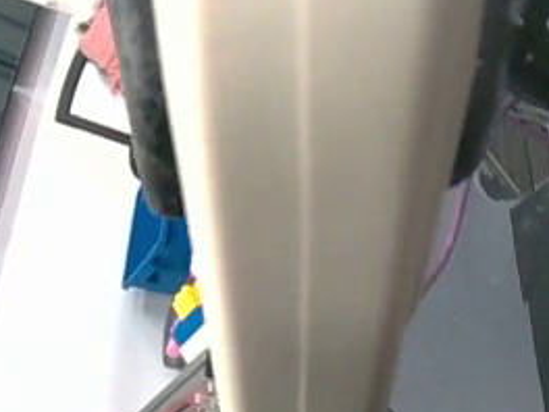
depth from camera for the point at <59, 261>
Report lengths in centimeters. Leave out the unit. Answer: 249.0
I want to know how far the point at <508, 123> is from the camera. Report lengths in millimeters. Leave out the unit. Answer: 509
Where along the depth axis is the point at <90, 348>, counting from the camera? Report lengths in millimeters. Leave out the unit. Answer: 2395
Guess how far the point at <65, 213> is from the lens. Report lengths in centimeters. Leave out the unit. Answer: 257.7
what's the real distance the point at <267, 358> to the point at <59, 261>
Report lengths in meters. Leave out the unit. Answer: 2.517
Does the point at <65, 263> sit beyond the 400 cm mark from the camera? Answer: No.
